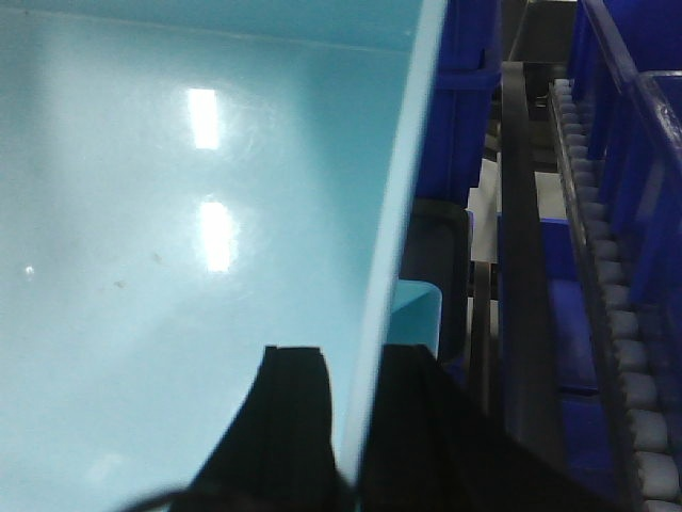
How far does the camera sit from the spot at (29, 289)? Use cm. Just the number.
20.3

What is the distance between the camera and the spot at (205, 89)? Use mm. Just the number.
211

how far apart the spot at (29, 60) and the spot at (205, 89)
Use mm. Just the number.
79

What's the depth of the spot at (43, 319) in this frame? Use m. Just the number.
0.199

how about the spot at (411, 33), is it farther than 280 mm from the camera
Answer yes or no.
No.

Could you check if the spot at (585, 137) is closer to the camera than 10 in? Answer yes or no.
No.

